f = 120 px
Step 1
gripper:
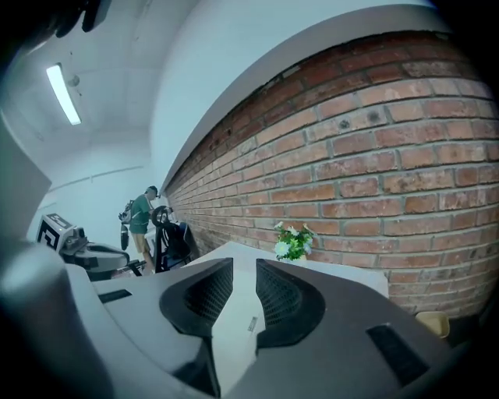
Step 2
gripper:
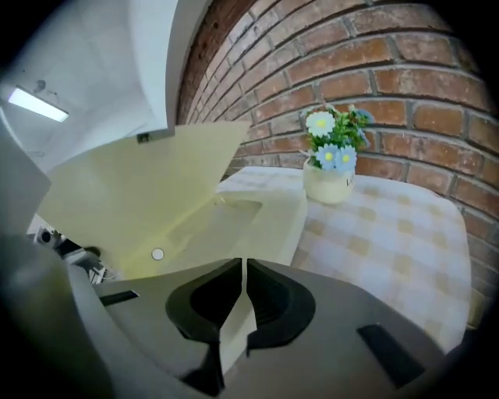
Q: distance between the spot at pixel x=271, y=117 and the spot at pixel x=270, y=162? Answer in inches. about 7.0 in
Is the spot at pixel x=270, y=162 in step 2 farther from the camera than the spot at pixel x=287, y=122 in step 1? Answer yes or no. yes
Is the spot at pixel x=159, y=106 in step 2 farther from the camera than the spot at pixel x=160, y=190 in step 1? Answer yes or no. no
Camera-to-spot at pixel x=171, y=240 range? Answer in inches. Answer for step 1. about 52.4 in
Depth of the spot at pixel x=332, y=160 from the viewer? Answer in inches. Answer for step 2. about 5.4 in
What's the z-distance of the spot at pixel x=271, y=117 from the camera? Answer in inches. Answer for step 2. about 12.8 in
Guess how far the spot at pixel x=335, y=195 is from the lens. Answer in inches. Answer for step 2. about 7.8 in
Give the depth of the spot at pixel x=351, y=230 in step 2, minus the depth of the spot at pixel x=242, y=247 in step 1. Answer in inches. -19.9 in
